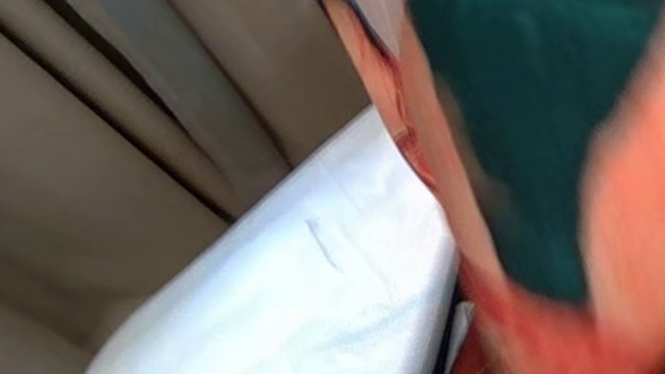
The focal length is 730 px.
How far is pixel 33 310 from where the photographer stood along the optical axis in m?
1.561

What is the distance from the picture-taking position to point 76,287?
5.306 feet

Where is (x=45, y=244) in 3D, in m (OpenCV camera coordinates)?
(-0.526, 0.114, 1.503)

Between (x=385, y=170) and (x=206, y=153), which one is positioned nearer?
(x=385, y=170)

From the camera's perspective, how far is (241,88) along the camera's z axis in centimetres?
153.2

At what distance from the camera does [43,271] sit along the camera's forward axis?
5.102 feet

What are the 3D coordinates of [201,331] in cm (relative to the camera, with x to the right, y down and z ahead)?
(-14.3, 16.3, 85.0)

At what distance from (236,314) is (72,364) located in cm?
87.5

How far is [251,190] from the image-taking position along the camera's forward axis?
5.645 ft

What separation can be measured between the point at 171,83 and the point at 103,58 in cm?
11.8

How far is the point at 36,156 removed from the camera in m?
1.365

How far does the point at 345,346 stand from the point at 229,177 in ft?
3.154

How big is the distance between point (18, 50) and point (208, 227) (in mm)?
542

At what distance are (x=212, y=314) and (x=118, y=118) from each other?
2.407 feet

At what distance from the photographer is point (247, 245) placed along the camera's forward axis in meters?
0.888

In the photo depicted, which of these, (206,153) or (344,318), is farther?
(206,153)

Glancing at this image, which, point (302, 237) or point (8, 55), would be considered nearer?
point (302, 237)

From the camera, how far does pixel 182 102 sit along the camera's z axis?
1519 millimetres

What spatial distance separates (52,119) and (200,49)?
0.282 metres

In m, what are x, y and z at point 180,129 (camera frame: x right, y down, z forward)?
(-0.297, -0.112, 1.591)

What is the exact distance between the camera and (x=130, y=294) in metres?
1.690
